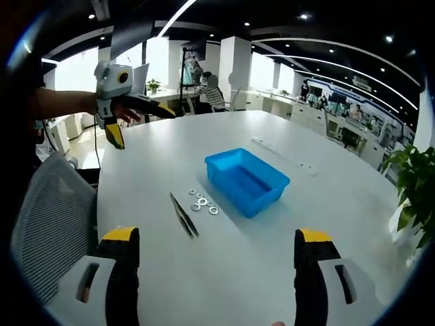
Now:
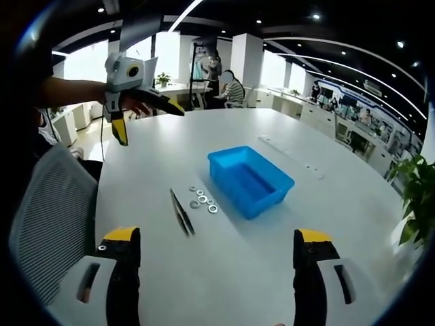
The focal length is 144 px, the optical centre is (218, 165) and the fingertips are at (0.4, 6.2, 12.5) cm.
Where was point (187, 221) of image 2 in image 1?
[190, 224]
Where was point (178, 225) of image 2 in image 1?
[181, 228]
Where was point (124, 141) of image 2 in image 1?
[120, 144]
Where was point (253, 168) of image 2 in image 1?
[249, 169]
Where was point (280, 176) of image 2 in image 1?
[276, 175]
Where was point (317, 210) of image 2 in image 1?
[313, 206]
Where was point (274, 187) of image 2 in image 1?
[271, 186]
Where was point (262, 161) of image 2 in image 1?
[258, 162]
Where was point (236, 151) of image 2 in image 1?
[232, 153]
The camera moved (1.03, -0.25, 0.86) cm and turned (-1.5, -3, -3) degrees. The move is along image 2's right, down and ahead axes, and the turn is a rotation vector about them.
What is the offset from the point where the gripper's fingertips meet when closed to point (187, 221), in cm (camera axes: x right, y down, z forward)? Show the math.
Same point in image 1: (190, 224)
Lens distortion: small
Without the rotation = (190, 224) rotated by (1.5, 3, 3) degrees = (195, 218)
Parallax in x = 195 - 187 = 8 px, too small to triangulate
Depth ≈ 23.3 cm
Right of the camera ≈ -5.4 cm
Down from the camera ≈ 9.8 cm
Offset = (right, down, depth) - fingertips = (-5.4, 9.8, 23.3) - (0.4, 6.2, 12.5) = (-5.8, 3.6, 10.8) cm
If I closed now, would that point be between the fingertips? no
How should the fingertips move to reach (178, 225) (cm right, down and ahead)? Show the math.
Same point in image 1: (181, 228)
Lens distortion: small
Without the rotation = (181, 228) rotated by (1.5, 3, 3) degrees = (186, 221)
Parallax in x = 186 - 178 = 8 px, too small to triangulate
Depth ≈ 22.4 cm
Right of the camera ≈ -6.9 cm
Down from the camera ≈ 10.3 cm
Offset = (right, down, depth) - fingertips = (-6.9, 10.3, 22.4) - (0.4, 6.2, 12.5) = (-7.3, 4.1, 9.9) cm
If I closed now, would that point be between the fingertips? no
